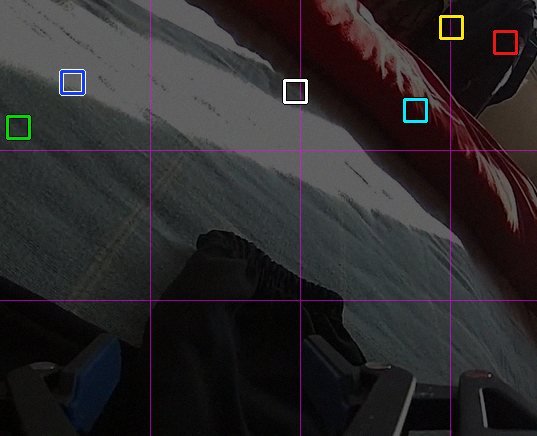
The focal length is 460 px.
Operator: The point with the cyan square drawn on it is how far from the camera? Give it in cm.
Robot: Roughly 71.6 cm.
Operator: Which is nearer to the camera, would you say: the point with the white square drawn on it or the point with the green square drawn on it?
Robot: The point with the green square drawn on it is closer to the camera.
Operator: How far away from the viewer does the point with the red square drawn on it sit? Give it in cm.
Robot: Close to 140.5 cm.
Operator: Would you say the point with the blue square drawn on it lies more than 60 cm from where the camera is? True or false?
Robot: false
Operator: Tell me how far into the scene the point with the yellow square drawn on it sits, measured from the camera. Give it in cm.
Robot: Close to 161.2 cm.
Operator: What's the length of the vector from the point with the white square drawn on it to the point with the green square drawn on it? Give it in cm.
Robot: Around 41.3 cm, point to point.
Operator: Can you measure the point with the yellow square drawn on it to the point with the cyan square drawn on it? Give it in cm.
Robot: Around 117.0 cm.
